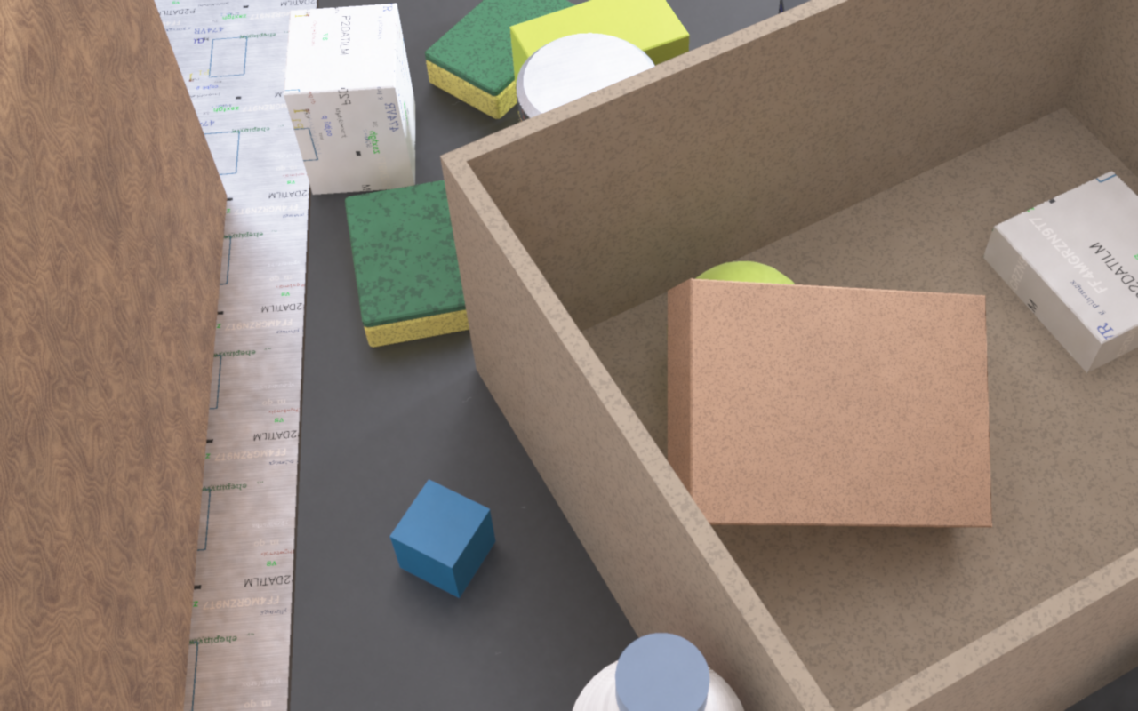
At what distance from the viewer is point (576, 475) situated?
0.623 m

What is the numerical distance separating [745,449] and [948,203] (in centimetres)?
25.7

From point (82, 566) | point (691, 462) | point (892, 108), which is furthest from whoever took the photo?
point (82, 566)

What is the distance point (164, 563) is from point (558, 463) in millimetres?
786

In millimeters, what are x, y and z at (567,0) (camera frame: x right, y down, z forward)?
(-1, -233, 897)

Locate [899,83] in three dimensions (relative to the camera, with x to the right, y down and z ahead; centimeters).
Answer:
(17.3, -14.2, 71.8)

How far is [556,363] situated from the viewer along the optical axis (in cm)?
56.5

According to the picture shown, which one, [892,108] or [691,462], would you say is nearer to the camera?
[691,462]

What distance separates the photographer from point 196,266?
1.532m

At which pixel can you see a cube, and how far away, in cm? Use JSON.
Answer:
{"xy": [444, 538], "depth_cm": 64.5}

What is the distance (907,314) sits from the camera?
2.108ft

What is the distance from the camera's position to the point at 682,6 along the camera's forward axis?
2.921 ft

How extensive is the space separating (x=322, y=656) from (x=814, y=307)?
0.933ft

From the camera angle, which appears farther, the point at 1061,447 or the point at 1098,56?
the point at 1098,56

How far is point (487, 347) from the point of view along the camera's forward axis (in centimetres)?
68.5

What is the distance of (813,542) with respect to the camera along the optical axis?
2.204 feet

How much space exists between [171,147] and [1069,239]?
102.1 centimetres

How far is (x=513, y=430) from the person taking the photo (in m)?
0.717
